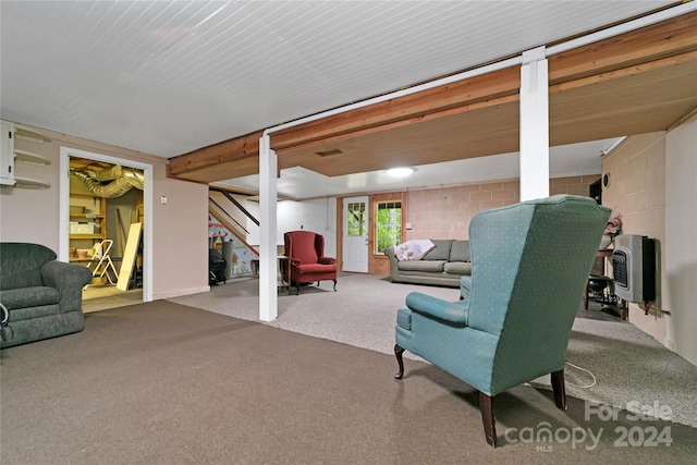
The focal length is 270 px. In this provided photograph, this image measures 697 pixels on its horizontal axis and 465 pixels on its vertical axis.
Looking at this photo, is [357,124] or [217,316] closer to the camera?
[357,124]

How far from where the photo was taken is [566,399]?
159cm

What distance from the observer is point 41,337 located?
246cm

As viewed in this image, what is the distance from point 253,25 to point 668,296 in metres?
3.85

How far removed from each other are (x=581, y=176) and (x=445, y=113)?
5.01 meters

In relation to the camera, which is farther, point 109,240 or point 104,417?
point 109,240

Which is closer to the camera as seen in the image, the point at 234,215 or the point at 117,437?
the point at 117,437

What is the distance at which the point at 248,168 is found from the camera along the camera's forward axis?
4.14m

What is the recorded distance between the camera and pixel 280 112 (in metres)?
2.79

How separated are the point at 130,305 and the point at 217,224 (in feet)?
9.24

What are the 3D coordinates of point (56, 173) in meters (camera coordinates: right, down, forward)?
(-3.58, -0.72, 3.33)

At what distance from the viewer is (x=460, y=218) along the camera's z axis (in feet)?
21.2

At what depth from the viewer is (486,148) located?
308 centimetres

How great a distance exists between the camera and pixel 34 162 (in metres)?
3.17

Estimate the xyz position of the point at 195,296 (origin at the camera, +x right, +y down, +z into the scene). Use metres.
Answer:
(-2.51, 1.05, 4.47)

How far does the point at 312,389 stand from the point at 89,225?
6.42m

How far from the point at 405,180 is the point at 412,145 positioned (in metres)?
3.19

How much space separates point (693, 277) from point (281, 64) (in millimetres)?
3418

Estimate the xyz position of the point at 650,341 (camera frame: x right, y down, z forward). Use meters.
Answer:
(2.73, 0.98, 2.46)

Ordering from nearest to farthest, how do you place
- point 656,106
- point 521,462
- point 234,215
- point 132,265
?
1. point 521,462
2. point 656,106
3. point 132,265
4. point 234,215

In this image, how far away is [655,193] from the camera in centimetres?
255

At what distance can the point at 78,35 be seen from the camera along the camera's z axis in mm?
1738

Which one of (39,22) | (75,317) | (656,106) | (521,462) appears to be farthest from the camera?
(75,317)
